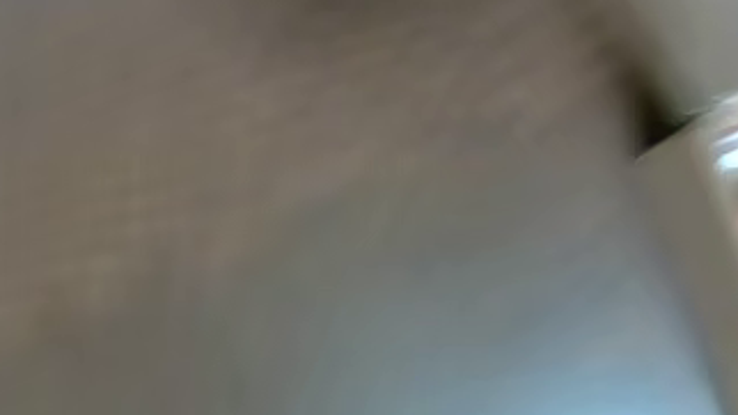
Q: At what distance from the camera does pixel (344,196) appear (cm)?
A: 34.1 cm
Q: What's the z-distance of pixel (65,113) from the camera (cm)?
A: 36.1 cm
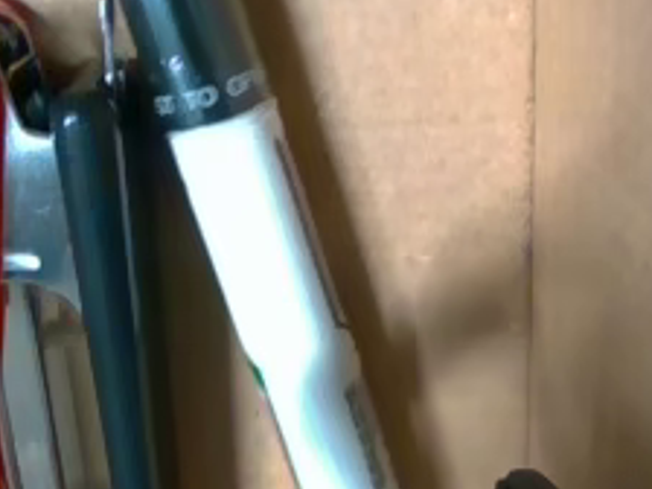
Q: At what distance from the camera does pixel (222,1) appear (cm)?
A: 11.5 cm
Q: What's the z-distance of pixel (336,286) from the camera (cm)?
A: 14.4 cm
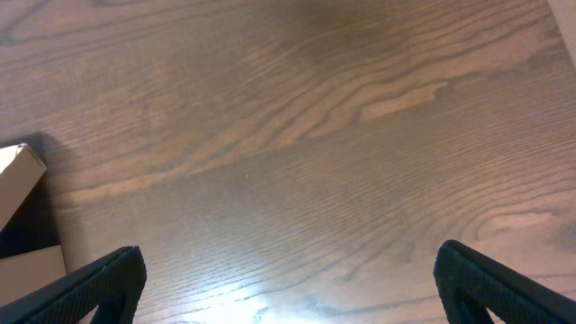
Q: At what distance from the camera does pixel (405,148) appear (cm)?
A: 35.8 cm
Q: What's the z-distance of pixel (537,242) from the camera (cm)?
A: 34.7 cm
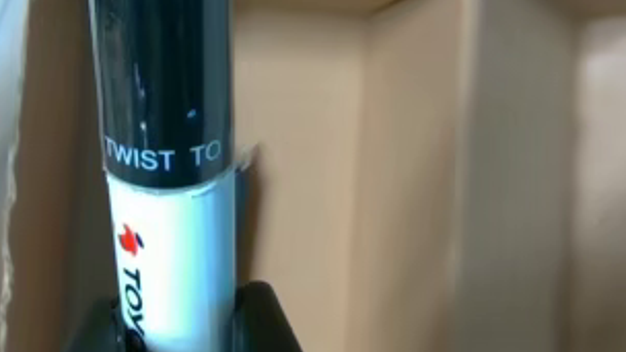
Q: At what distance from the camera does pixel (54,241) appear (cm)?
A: 26.5 cm
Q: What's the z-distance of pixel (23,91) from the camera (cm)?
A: 20.2 cm
